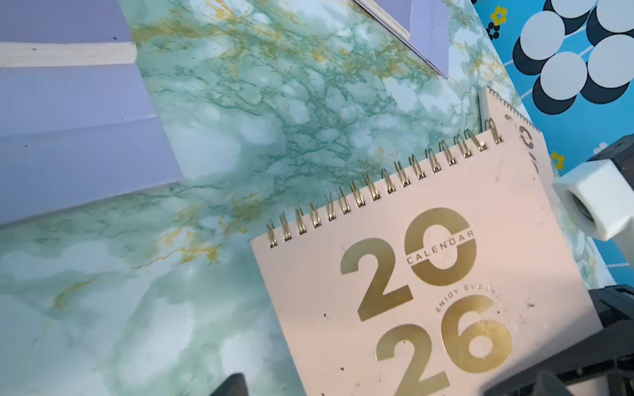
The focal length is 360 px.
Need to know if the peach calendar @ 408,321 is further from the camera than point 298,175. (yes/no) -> No
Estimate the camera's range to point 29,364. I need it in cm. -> 17.7
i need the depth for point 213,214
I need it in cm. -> 23.6
